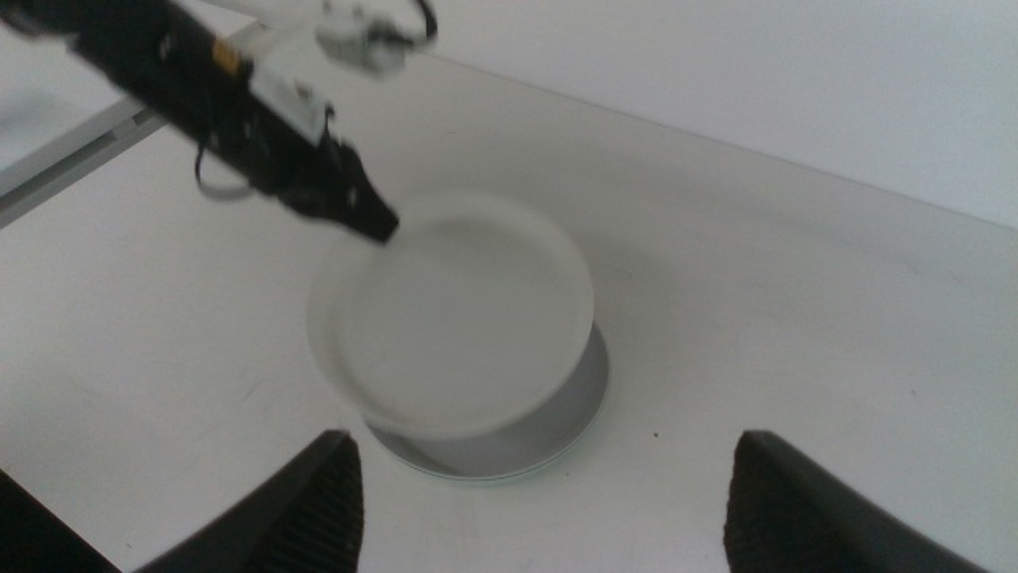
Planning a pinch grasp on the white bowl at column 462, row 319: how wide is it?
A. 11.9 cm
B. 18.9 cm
B. 18.9 cm
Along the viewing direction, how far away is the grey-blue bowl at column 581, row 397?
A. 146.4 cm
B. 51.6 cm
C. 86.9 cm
B. 51.6 cm
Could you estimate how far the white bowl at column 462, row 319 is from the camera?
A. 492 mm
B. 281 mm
A. 492 mm
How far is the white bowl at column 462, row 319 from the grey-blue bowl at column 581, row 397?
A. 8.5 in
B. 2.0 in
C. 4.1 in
C. 4.1 in
